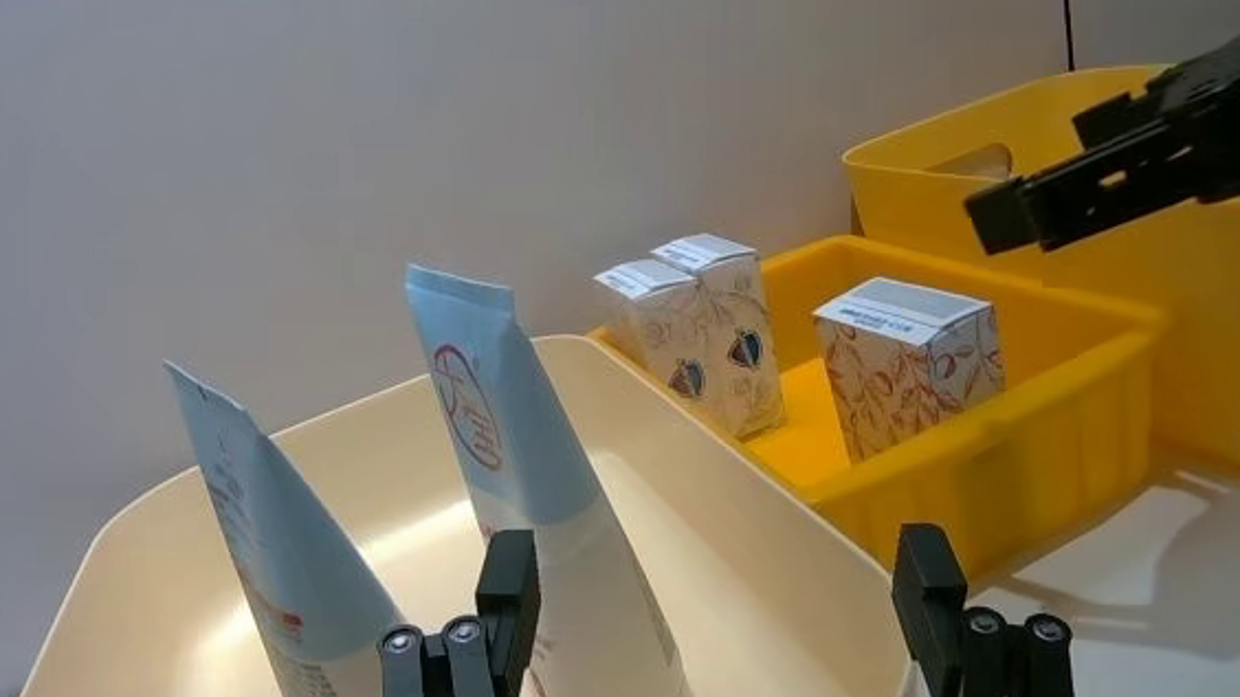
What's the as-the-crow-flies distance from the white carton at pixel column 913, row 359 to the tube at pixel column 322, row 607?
Around 20 cm
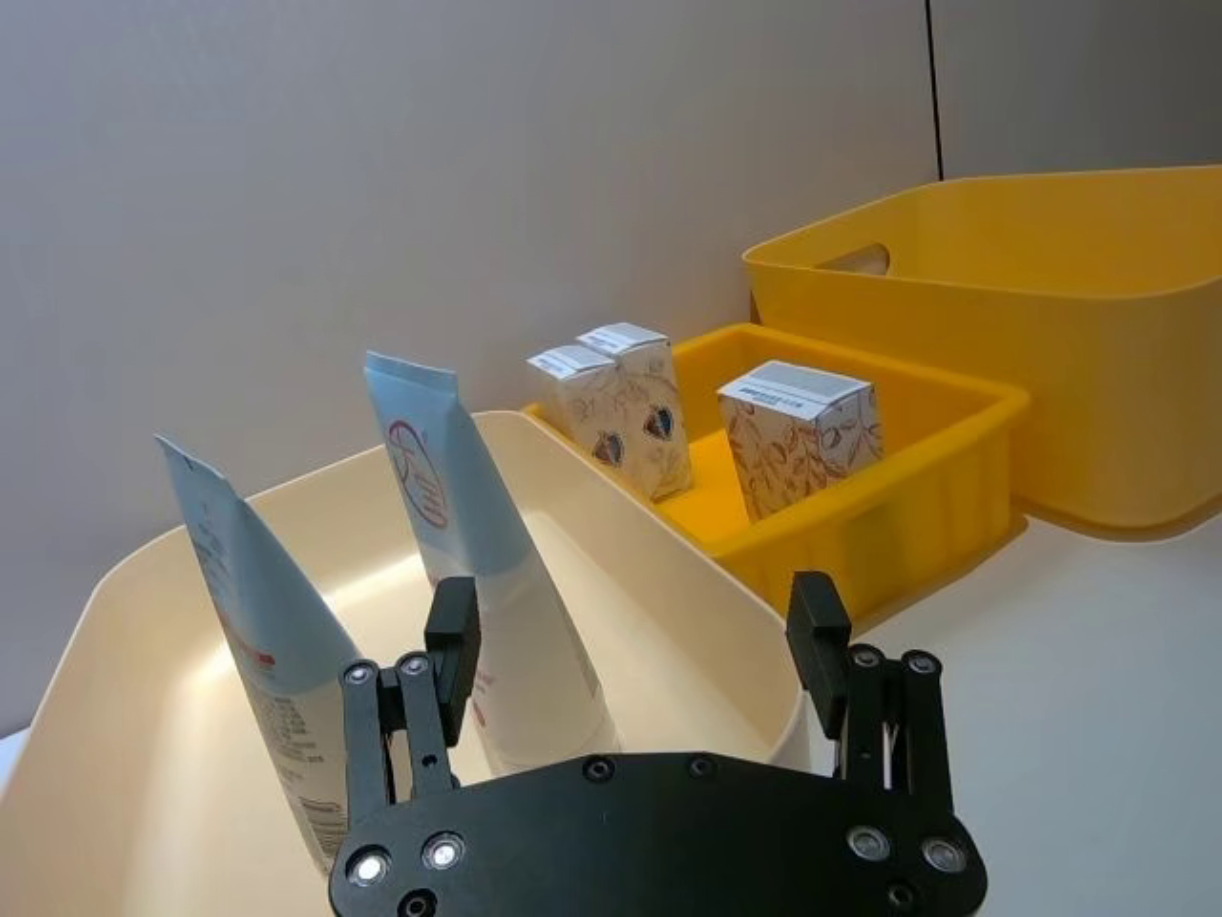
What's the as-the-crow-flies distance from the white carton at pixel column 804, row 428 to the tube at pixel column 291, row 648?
Around 20 cm
